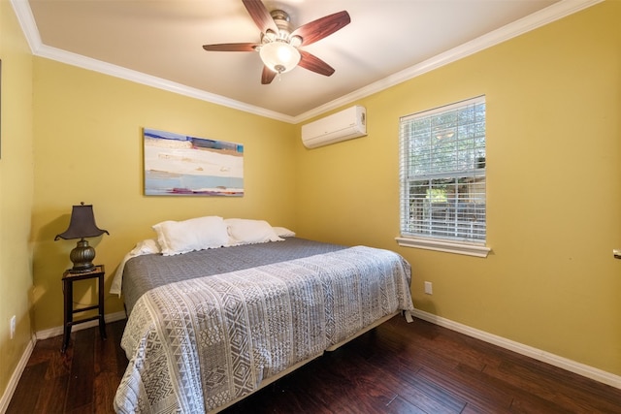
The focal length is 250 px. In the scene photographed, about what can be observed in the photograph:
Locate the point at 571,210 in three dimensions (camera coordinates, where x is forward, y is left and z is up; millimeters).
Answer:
(1721, -1775, -26)

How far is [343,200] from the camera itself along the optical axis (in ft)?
10.7

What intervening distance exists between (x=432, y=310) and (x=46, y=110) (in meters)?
3.93

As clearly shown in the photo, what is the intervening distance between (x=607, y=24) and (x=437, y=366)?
8.14 feet

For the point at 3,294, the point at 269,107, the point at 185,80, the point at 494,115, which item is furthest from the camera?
the point at 269,107

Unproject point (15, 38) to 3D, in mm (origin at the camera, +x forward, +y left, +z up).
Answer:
(1687, 1965, 1123)

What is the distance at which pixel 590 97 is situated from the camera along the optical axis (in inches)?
64.9

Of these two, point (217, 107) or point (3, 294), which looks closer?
point (3, 294)

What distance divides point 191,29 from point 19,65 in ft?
4.00

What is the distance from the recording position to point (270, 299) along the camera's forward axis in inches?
53.7

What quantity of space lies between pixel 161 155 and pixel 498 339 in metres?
3.58

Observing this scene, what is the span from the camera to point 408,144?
2645 millimetres

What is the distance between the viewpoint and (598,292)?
164 centimetres

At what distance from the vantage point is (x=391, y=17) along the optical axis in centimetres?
183

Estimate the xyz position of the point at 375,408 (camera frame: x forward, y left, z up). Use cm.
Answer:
(142, -37, -113)

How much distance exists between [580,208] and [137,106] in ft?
12.7

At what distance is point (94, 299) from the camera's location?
8.00 ft

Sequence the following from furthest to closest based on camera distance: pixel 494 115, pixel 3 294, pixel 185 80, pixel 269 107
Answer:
pixel 269 107
pixel 185 80
pixel 494 115
pixel 3 294

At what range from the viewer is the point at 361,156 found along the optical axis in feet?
9.93

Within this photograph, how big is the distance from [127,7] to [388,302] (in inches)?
112

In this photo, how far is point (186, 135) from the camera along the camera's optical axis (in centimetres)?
292

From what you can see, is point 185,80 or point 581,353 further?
point 185,80

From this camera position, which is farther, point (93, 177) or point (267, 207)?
point (267, 207)
